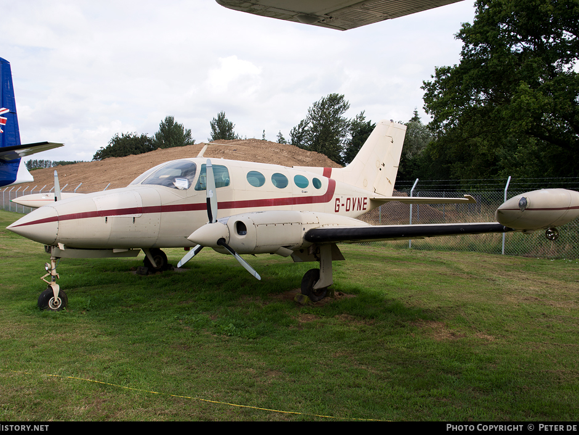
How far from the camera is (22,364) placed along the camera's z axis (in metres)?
4.51

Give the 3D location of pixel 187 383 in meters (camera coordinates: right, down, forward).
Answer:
(-1.10, 1.79, 4.20)

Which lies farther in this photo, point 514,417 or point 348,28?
point 348,28

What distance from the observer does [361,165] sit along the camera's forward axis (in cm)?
1126

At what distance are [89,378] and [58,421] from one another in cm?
83

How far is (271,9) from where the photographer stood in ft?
15.1

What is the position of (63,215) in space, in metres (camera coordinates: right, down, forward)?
(-3.59, -0.03, 6.17)

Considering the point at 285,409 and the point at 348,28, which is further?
the point at 348,28

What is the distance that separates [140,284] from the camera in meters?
8.71

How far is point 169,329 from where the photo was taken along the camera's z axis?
5.93m

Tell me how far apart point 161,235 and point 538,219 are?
5926 mm

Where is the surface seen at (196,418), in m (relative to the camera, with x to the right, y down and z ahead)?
(-0.85, 1.83, 3.54)

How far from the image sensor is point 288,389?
4.14m

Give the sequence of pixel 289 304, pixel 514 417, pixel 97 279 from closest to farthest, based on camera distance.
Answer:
pixel 514 417, pixel 289 304, pixel 97 279

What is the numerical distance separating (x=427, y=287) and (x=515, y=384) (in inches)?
185

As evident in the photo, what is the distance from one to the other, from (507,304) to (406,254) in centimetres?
633

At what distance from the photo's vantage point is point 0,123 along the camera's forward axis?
15.0 m

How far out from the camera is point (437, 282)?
9.50 metres

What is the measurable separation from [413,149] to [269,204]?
46833 mm

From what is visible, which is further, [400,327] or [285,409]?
[400,327]

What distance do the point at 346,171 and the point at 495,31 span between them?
16425 mm

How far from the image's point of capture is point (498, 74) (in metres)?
21.7

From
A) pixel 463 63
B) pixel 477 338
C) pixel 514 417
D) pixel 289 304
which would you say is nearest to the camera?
pixel 514 417
